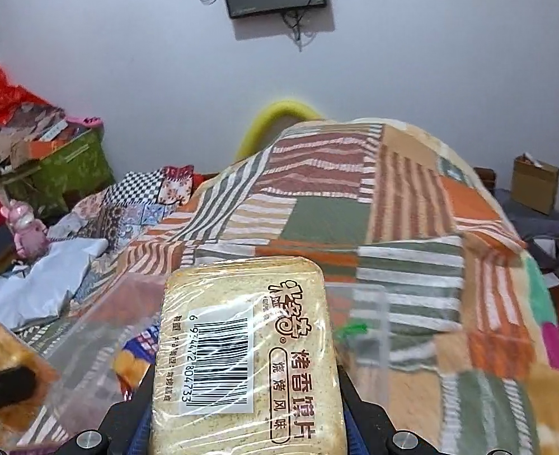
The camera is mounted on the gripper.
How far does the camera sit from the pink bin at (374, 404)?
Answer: I don't see any pink bin in this image.
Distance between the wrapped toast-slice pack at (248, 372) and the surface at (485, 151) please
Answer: roughly 1636 mm
